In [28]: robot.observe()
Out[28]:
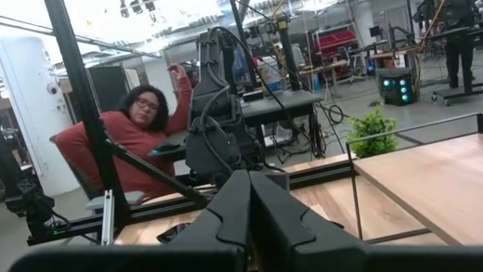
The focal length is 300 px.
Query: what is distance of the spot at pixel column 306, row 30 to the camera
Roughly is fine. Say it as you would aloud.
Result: four hundred fifty-six centimetres
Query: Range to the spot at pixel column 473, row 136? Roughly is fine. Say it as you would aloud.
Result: forty-eight centimetres
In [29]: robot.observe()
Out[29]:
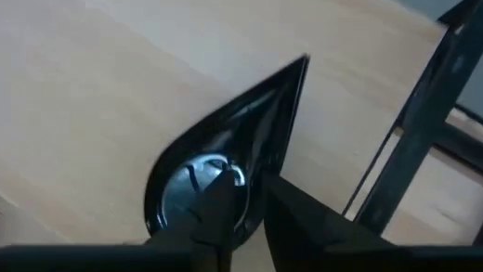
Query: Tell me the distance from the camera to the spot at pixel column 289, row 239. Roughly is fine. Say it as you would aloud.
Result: eight centimetres
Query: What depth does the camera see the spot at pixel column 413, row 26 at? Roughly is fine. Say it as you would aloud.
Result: fifteen centimetres
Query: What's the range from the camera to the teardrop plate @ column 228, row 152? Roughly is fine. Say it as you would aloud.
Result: eleven centimetres
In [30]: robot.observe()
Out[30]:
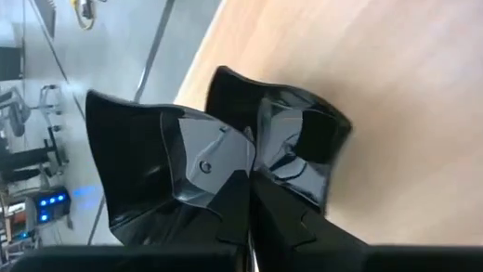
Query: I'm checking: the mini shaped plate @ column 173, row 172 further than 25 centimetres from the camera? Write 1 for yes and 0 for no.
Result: 0
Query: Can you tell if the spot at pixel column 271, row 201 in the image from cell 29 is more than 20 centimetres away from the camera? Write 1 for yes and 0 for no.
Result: 0
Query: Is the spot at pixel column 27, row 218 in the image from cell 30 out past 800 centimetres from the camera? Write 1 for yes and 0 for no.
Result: 0
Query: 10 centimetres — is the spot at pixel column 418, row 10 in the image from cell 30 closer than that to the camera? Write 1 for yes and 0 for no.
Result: 0
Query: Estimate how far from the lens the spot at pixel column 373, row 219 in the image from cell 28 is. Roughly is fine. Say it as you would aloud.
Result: fifty-eight centimetres
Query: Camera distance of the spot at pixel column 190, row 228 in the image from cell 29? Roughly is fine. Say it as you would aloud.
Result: six centimetres
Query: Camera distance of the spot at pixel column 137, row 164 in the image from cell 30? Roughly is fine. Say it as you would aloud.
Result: twelve centimetres
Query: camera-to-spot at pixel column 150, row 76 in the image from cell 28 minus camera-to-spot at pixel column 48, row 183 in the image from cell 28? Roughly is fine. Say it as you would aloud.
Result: one hundred five centimetres
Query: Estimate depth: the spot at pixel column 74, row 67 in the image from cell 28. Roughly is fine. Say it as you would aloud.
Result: sixty-seven centimetres
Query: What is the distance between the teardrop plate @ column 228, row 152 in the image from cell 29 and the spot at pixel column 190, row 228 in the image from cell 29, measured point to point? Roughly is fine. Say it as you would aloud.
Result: five centimetres
